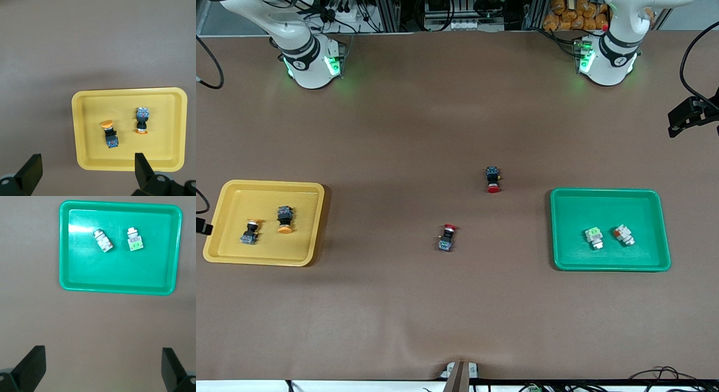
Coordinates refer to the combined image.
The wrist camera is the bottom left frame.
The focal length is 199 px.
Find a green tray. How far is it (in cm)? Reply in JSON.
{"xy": [120, 285], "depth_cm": 60.1}
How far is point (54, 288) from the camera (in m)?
0.606
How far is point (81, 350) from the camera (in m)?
0.646
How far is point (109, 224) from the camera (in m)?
0.567
